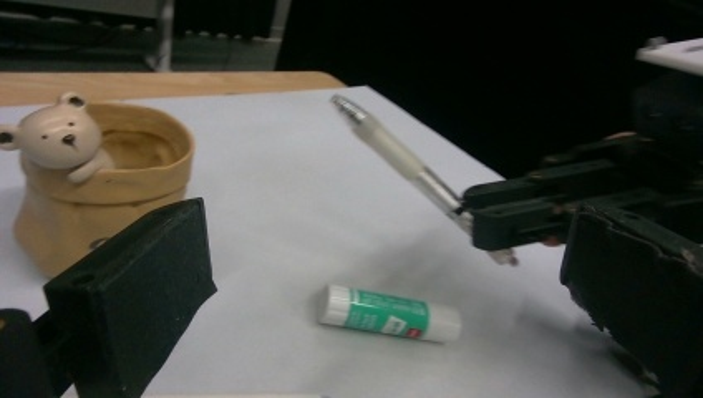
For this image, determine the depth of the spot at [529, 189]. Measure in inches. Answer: ~7.9 inches
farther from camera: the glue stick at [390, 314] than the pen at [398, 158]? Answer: Yes
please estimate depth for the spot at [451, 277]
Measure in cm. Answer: ~31.9 centimetres
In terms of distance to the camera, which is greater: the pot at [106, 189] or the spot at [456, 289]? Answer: The spot at [456, 289]
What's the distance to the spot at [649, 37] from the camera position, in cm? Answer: ~84.8 centimetres
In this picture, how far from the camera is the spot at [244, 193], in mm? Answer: ~308 millimetres
